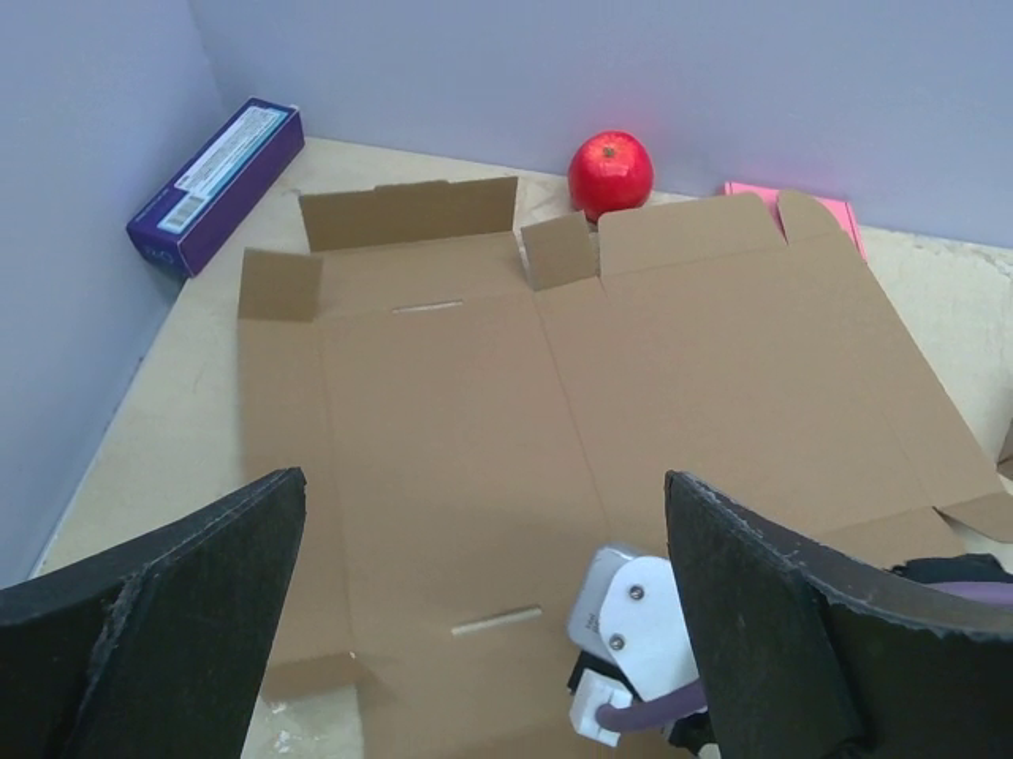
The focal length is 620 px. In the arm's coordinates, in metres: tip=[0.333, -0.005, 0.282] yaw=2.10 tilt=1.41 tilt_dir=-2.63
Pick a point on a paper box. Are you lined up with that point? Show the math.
Paper box: pixel (486, 426)
Where the gripper would land if it went straight down: (461, 661)
Error right in the picture ~ 0.012 m
Error up in the picture ~ 0.162 m
Picture right, in the arm's axes = (cos(yaw), sin(yaw)) = (cos(2.10), sin(2.10)) = (-0.505, 0.863)
Picture up, in the arm's axes = (-sin(yaw), cos(yaw)) = (-0.863, -0.505)
Move = error right * picture right + error up * picture up = 0.012 * (-0.505, 0.863) + 0.162 * (-0.863, -0.505) = (-0.146, -0.071) m
New position = tip + move = (0.333, -0.005) + (-0.146, -0.071) = (0.187, -0.076) m
Length of the move = sqrt((-0.146)**2 + (-0.071)**2) = 0.162 m
Lined up (within 0.02 m)? 0.162 >= 0.02, so no
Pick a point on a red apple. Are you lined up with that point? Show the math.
Red apple: pixel (610, 174)
Where the gripper would land if it went straight down: (461, 661)
Error right in the picture ~ 0.113 m
Error up in the picture ~ 0.382 m
Picture right, in the arm's axes = (cos(yaw), sin(yaw)) = (cos(2.10), sin(2.10)) = (-0.505, 0.863)
Picture up, in the arm's axes = (-sin(yaw), cos(yaw)) = (-0.863, -0.505)
Move = error right * picture right + error up * picture up = 0.113 * (-0.505, 0.863) + 0.382 * (-0.863, -0.505) = (-0.387, -0.095) m
New position = tip + move = (0.333, -0.005) + (-0.387, -0.095) = (-0.054, -0.100) m
Length of the move = sqrt((-0.387)**2 + (-0.095)**2) = 0.398 m
Lined up (within 0.02 m)? 0.398 >= 0.02, so no
